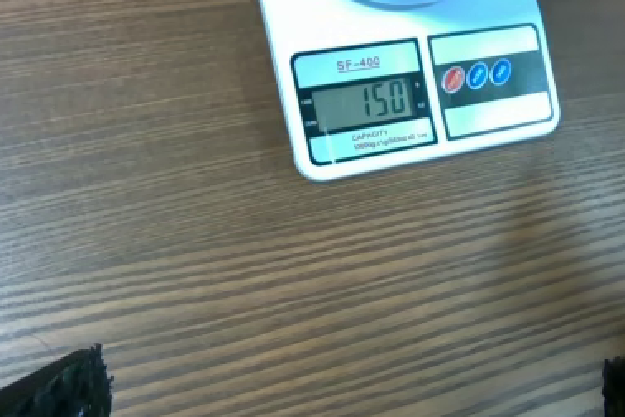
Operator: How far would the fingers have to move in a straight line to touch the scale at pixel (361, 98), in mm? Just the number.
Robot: 189
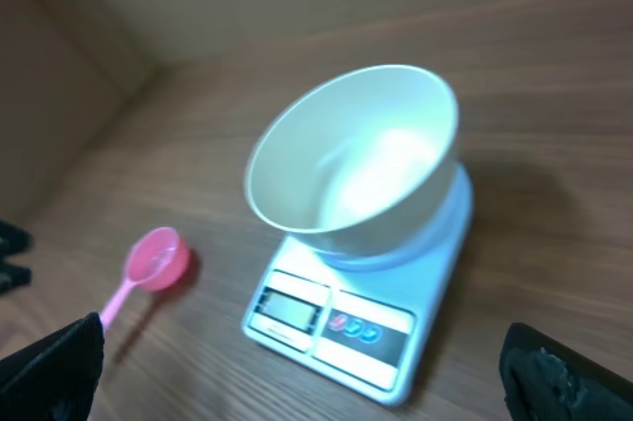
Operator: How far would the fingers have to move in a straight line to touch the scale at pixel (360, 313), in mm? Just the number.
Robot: 222
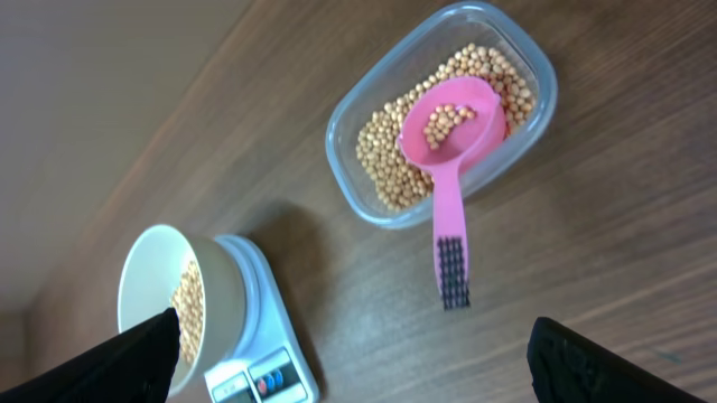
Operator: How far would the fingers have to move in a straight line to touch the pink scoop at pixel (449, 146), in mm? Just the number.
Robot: 216
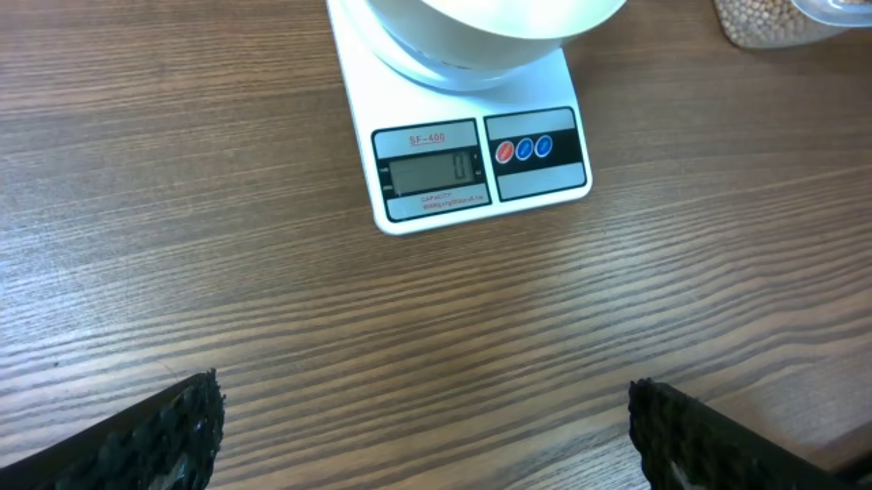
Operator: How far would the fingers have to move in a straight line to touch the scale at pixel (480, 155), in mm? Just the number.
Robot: 205
